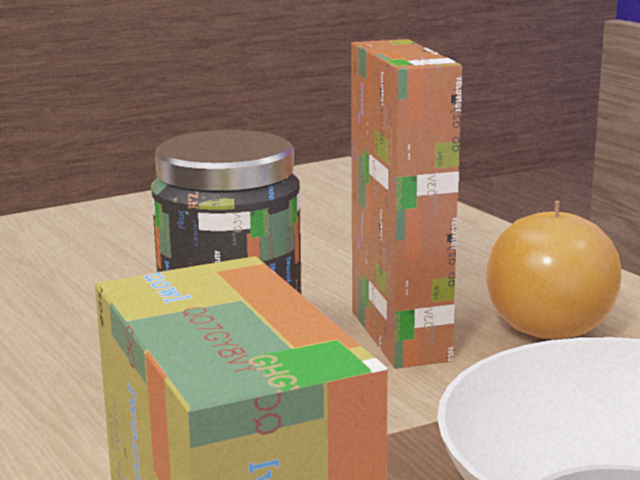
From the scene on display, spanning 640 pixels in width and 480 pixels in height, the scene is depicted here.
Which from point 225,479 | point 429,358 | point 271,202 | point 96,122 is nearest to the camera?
point 225,479

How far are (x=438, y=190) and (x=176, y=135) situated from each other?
9.659 feet

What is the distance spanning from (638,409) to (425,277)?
14.2cm

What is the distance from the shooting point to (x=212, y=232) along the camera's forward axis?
55.3cm

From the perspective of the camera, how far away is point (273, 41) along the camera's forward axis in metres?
3.573

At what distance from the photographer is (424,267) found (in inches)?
25.72

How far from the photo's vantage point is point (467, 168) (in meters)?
4.052

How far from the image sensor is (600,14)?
4109mm

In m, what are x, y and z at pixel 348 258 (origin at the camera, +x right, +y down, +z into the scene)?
(0.021, 0.014, 0.849)

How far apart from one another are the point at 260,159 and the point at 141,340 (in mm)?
251

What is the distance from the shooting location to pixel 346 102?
375.4 cm

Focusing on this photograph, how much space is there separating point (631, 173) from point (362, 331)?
0.651 m

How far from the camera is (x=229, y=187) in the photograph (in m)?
0.549

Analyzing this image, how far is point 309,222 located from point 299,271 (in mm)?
339

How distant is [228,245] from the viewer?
1.822 feet

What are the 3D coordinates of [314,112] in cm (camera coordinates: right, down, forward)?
(-1.8, -41.9, 371.3)

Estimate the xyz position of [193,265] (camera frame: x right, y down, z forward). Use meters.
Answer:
(-0.063, 0.013, 0.562)

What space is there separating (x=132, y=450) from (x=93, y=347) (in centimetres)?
37.5

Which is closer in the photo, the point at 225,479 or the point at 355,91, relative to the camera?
the point at 225,479

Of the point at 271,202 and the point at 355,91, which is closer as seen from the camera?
the point at 271,202

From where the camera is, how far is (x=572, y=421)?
1.900 ft

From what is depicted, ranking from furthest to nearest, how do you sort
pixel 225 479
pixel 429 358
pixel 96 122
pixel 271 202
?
pixel 96 122
pixel 429 358
pixel 271 202
pixel 225 479

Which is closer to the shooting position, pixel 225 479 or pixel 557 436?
pixel 225 479
